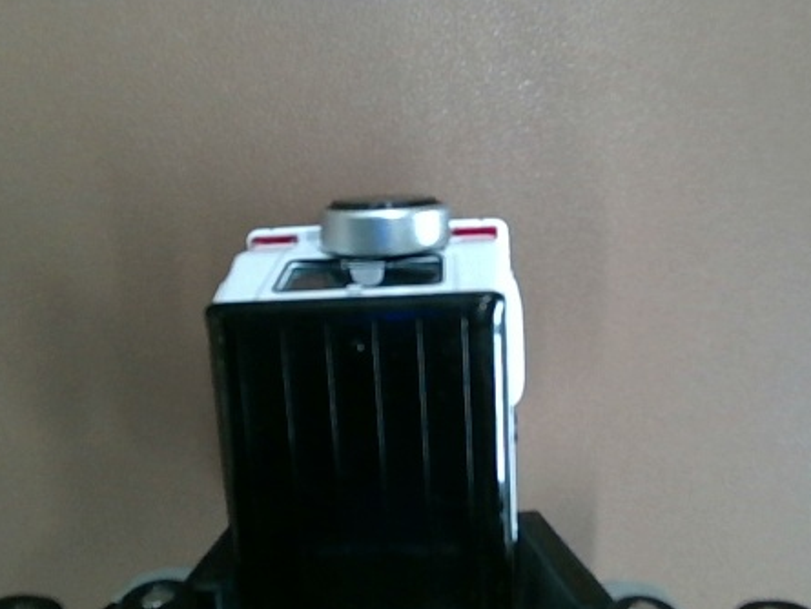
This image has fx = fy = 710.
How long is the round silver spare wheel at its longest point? A ruler laid along the round silver spare wheel would read about 0.8 inches.
